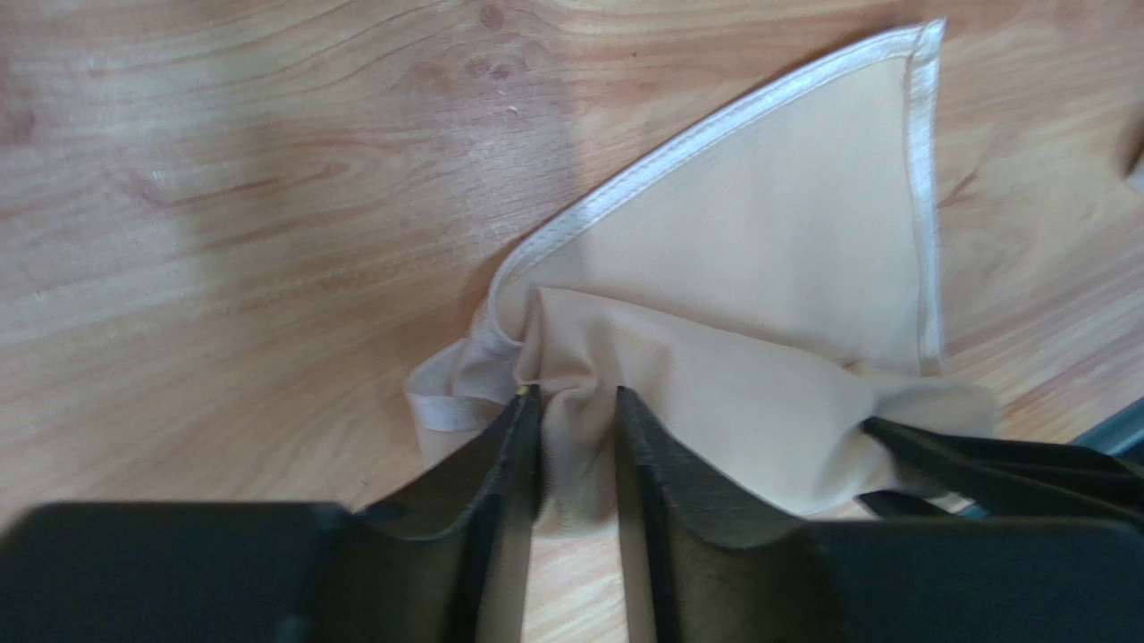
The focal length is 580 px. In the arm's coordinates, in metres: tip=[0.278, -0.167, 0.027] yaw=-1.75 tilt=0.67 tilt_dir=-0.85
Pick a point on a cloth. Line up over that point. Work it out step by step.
Cloth: at (725, 287)
Spot straight below the gripper: (577, 400)
Offset right in the image ≈ 0.062 m
Offset up in the image ≈ 0.018 m
Image right, in the arm's axes = (cos(yaw), sin(yaw)) = (cos(-1.75), sin(-1.75)) = (-0.178, -0.984)
Image up, in the arm's axes = (-sin(yaw), cos(yaw)) = (0.984, -0.178)
Move = offset right × image right + offset up × image up = 0.062 × (-0.178, -0.984) + 0.018 × (0.984, -0.178) = (0.007, -0.064) m
Goal = tip + move = (0.278, -0.167) + (0.007, -0.064) = (0.285, -0.231) m
Length of the move = √(0.007² + (-0.064)²) = 0.064 m
Lined up to begin with (within 0.02 m)? 0.064 ≥ 0.02, so no
